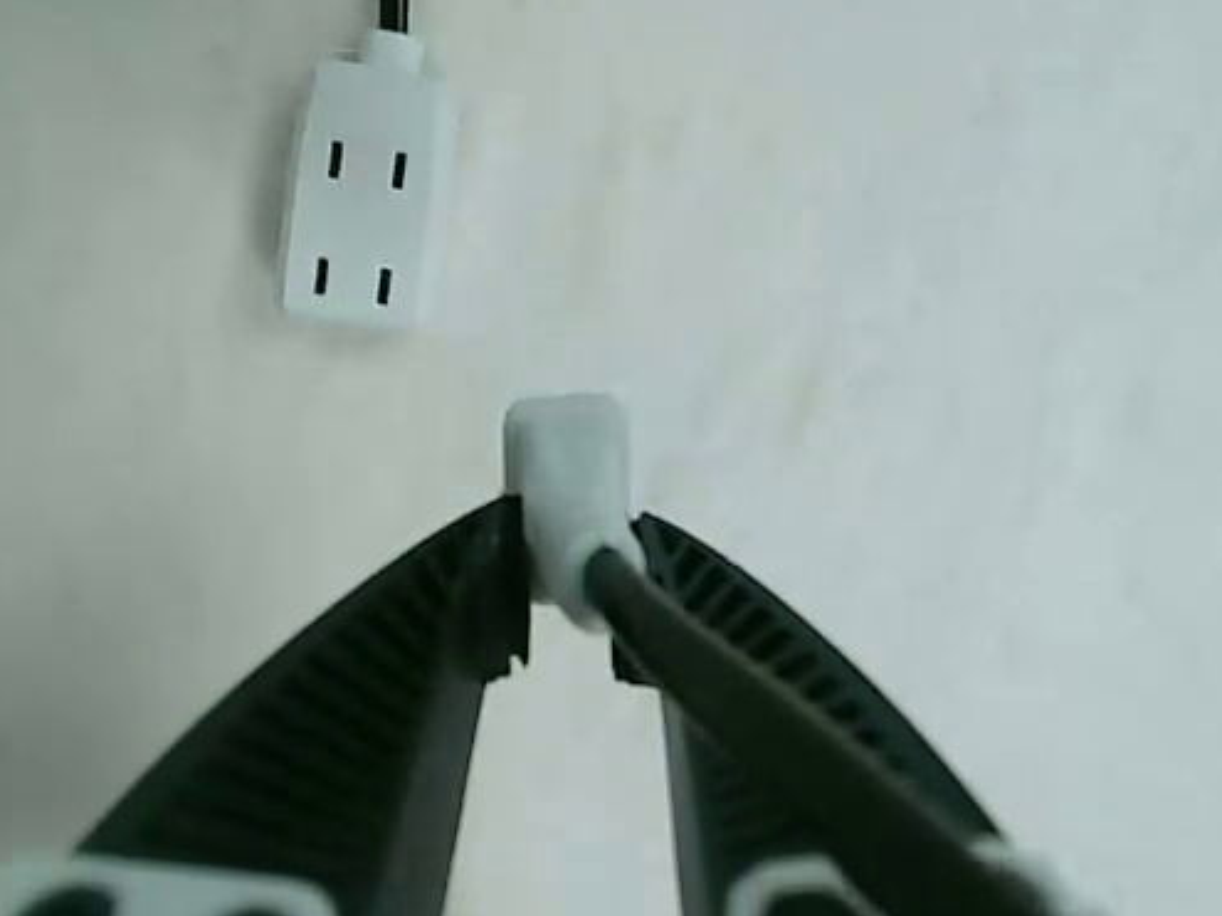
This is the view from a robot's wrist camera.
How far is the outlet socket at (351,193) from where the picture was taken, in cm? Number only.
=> 22.7
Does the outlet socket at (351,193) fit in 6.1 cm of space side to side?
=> Yep
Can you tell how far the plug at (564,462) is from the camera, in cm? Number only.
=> 13.6
